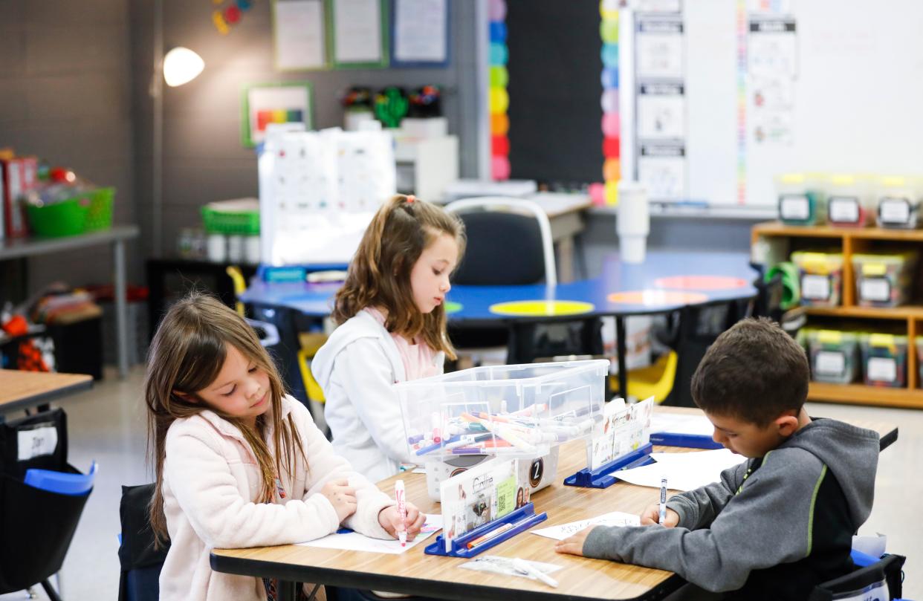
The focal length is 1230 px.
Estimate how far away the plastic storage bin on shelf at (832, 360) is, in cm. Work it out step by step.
Endpoints: (833, 329), (833, 384)
Actual span ~ 23.7 cm
Apparent span = 384 - 329 = 55 px
Distance from the camera = focal length * actual span / apparent span = 1230 * 23.7 / 55 = 530.0 cm
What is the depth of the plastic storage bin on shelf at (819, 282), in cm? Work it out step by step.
Endpoints: (815, 251), (815, 306)
Actual span ~ 24.0 cm
Apparent span = 306 - 251 = 55 px
Distance from the camera = focal length * actual span / apparent span = 1230 * 24.0 / 55 = 536.7 cm
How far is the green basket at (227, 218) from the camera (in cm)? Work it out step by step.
Endpoints: (202, 219), (259, 224)
Actual span ~ 29.5 cm
Apparent span = sqrt((259 - 202)**2 + (224 - 219)**2) = 57 px
Distance from the camera = focal length * actual span / apparent span = 1230 * 29.5 / 57 = 636.6 cm
